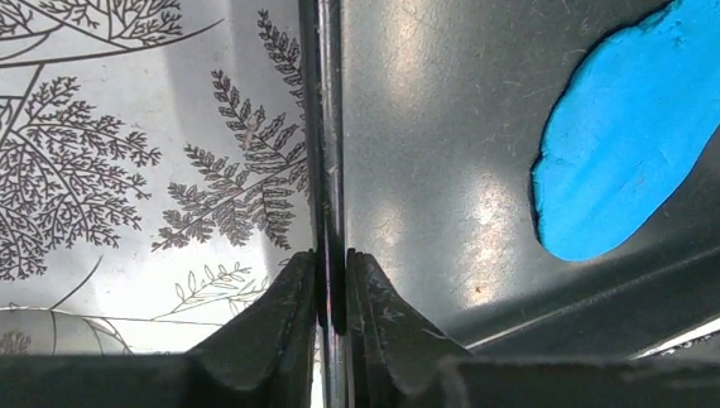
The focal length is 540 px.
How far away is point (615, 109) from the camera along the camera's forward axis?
187 mm

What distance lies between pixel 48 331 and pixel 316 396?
0.346 feet

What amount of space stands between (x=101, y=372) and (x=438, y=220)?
159 millimetres

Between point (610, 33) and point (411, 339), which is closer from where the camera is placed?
point (411, 339)

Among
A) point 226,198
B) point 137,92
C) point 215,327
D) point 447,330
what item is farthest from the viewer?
point 447,330

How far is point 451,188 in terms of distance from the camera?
0.180 meters

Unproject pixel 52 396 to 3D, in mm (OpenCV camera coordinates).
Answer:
(-18, 11, 32)

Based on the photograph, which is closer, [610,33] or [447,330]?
[610,33]

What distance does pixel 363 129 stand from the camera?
0.153 m

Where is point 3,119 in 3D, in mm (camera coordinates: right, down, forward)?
(-79, -19, 117)

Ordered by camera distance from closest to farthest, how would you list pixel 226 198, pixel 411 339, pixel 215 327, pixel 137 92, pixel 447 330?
pixel 411 339
pixel 137 92
pixel 226 198
pixel 215 327
pixel 447 330

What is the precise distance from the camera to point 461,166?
0.176 m

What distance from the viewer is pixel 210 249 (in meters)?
0.159

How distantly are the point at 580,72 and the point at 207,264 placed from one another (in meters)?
0.131

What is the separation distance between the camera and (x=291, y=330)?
88mm

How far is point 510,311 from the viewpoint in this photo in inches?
9.16

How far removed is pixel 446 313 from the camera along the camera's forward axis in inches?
8.53

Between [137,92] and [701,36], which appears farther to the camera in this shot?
[701,36]

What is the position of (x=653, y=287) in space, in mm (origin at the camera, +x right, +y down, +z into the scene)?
(138, 39, 258)

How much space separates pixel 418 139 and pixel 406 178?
0.044ft

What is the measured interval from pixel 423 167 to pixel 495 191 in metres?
0.034

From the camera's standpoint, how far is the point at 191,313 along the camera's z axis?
17.0 cm

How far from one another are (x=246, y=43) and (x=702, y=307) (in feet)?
0.788
